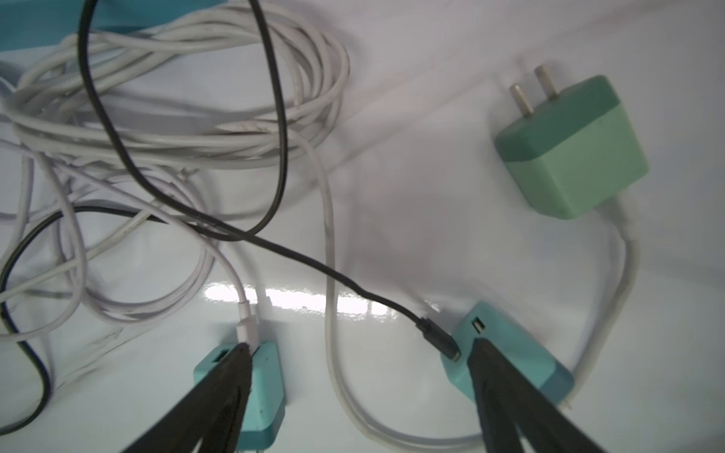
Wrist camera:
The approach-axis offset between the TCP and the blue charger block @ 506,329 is 3 cm.
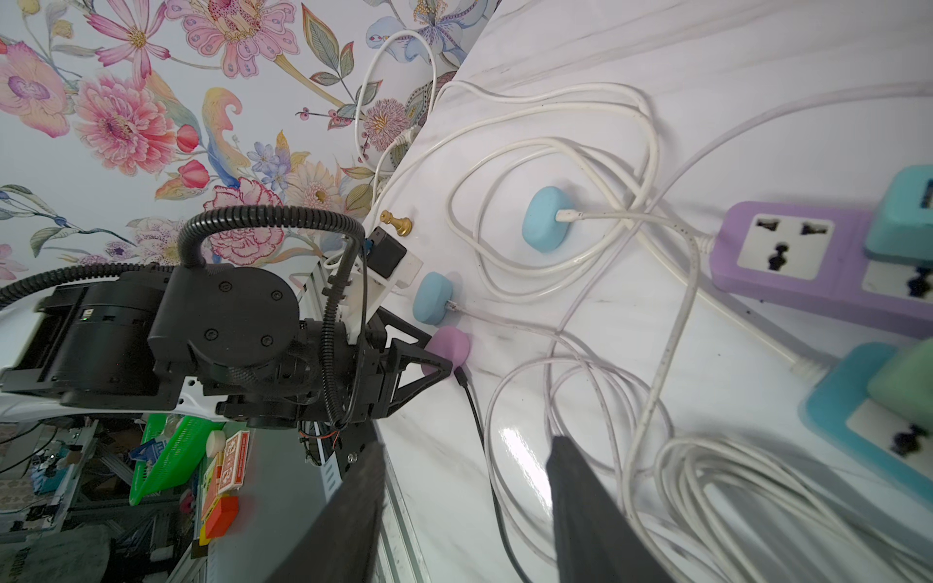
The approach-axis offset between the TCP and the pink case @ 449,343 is 22 cm.
